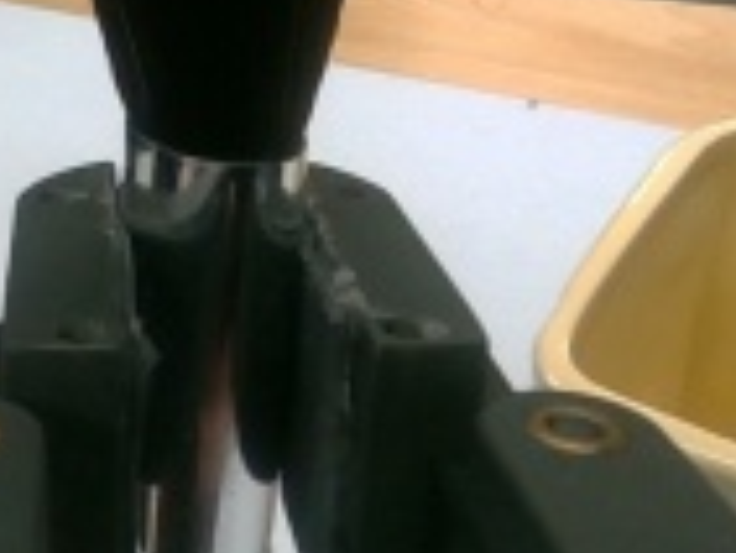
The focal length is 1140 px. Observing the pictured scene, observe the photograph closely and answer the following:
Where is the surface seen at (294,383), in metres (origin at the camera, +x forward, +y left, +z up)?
(0.098, 0.007, -0.009)

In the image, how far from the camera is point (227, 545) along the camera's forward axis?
0.104 meters

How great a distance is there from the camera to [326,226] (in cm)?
9.9

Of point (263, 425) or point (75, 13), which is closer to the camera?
point (263, 425)

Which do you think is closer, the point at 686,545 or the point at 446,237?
the point at 686,545

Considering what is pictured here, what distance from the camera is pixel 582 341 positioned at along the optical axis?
8.23 inches

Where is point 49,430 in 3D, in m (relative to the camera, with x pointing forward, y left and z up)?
(0.079, 0.023, -0.011)

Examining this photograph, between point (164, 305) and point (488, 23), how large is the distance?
431 mm

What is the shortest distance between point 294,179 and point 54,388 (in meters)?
0.030

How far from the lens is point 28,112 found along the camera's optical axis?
491 millimetres

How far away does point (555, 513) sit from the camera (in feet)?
0.237

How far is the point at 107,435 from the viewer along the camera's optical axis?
0.261ft

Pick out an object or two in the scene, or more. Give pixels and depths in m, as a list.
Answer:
- round silver-collared makeup brush (211, 195): 0.094 m

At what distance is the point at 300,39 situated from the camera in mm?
92

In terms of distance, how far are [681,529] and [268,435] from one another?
4.0cm

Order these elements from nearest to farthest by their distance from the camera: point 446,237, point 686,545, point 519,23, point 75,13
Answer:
1. point 686,545
2. point 446,237
3. point 519,23
4. point 75,13

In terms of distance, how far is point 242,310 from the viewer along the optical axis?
0.319 feet
